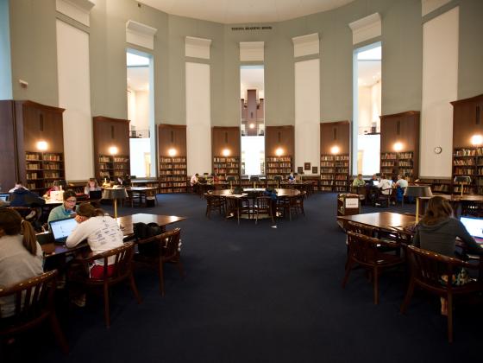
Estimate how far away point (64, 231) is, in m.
2.928
